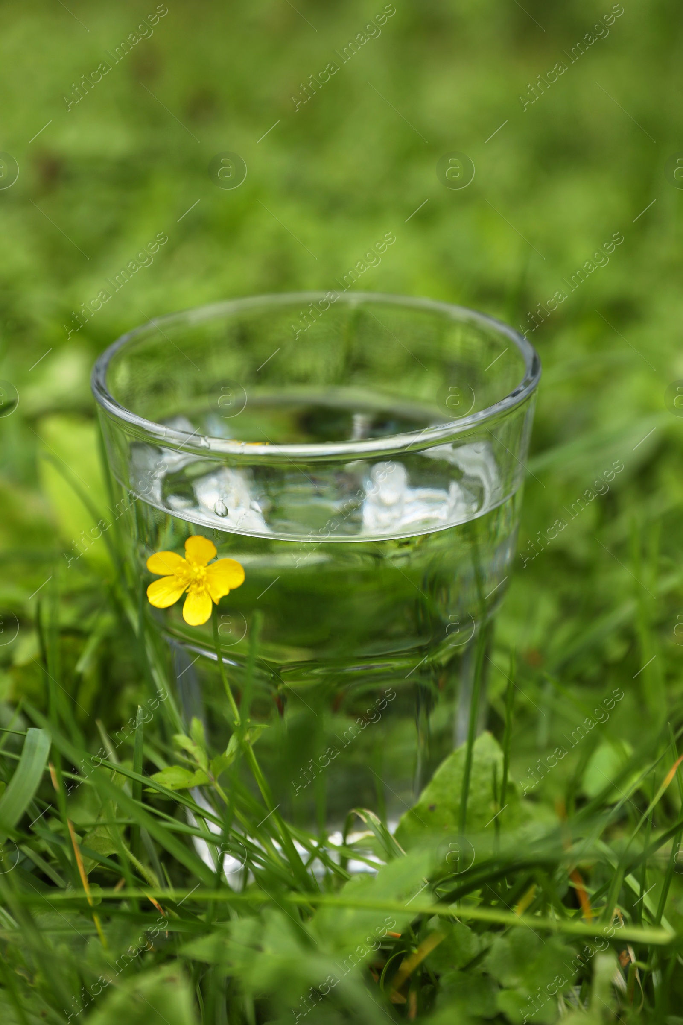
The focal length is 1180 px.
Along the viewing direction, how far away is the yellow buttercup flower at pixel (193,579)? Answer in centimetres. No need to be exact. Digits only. 21
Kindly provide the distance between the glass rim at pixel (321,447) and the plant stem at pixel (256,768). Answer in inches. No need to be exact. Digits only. 2
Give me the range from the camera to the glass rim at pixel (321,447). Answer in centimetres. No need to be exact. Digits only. 20
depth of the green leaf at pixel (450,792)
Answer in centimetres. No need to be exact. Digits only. 23
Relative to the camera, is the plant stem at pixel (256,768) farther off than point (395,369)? No
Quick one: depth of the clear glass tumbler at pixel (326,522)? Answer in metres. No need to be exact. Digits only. 0.23
